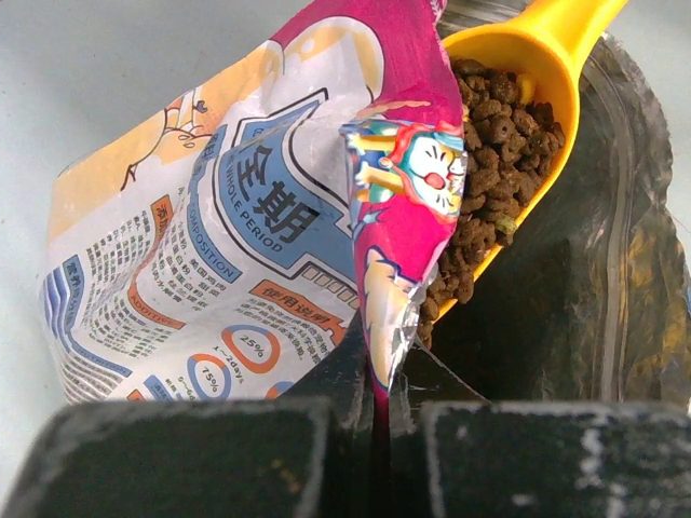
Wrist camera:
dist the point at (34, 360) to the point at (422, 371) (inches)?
Estimated: 17.0in.

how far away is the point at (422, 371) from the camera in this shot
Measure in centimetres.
Roughly 8.9cm from the viewpoint.

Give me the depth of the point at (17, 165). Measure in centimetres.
Maybe 43.0cm.

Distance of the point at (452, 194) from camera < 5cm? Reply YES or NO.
NO

